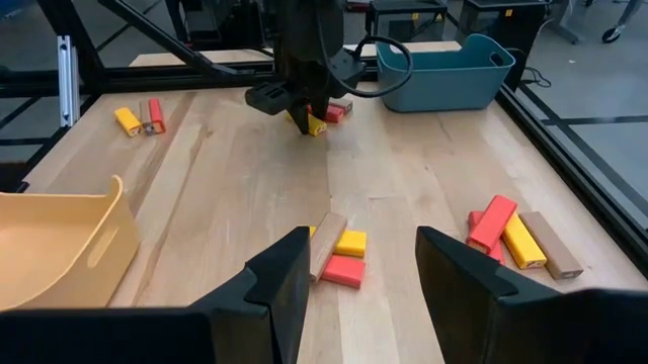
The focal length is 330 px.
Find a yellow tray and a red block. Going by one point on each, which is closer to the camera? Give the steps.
Yellow tray: at (68, 233), depth ≈ 36.8 cm
Red block: at (345, 268), depth ≈ 31.7 cm
Compare the depths: 31.7 < 36.8
Closer to the camera: red block
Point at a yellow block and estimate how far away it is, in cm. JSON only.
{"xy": [530, 258], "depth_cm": 31.8}
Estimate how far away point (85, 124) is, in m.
0.544
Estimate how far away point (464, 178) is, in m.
0.425
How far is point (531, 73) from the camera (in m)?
2.495
